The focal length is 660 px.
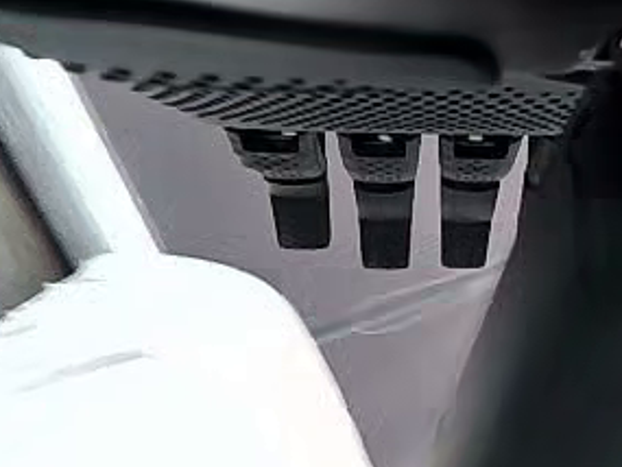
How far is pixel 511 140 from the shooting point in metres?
0.121

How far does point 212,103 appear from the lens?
0.087 meters

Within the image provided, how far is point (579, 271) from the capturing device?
0.184ft

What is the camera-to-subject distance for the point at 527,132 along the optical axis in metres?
0.091

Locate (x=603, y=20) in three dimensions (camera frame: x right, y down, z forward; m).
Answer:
(0.026, -0.019, 0.056)

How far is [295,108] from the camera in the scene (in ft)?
0.287

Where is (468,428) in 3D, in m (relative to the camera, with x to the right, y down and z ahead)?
(0.016, 0.021, 0.068)

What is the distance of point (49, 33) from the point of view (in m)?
0.066

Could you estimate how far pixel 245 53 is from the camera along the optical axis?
0.219 ft

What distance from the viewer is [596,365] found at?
55 millimetres

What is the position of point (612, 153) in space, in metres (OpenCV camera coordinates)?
(0.026, -0.007, 0.055)

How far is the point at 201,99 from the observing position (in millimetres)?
85
